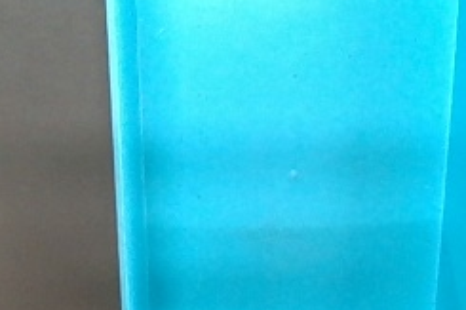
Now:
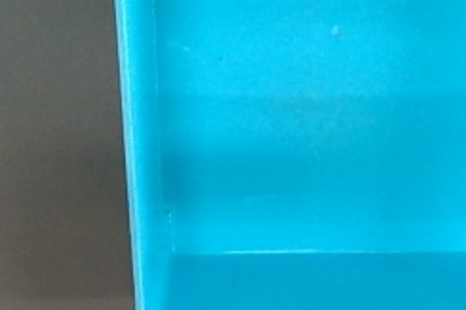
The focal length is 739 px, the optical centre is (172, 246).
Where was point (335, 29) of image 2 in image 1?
[293, 173]
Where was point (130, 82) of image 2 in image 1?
[125, 213]
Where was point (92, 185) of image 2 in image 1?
[88, 305]
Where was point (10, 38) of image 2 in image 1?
[22, 180]
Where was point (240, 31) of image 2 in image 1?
[215, 174]
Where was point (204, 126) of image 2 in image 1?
[186, 253]
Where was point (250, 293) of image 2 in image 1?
out of view
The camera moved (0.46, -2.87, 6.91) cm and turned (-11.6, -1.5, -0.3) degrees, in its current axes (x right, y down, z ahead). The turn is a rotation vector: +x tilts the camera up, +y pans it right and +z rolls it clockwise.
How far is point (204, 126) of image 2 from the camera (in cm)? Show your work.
Match in image 1: (186, 253)
Lens distortion: small
With the camera's turn undone = (186, 253) rotated by (11.6, 1.5, 0.3) degrees = (206, 102)
Disparity in y = 102 - 126 = -24 px
Pixels from centre = 102 - 246 = -144 px
Depth = (focal length × move down - pixels from centre × move ahead) / disparity = (739 × (-2.87) - (-144) × 6.91) / (-24) = (-2120.93 - (-995.04)) / (-24) = -1125.89 / (-24) = 46.9 cm
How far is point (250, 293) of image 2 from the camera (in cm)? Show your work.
Match in image 1: out of view, so can't triangulate
Estimated depth ≈ 46.9 cm
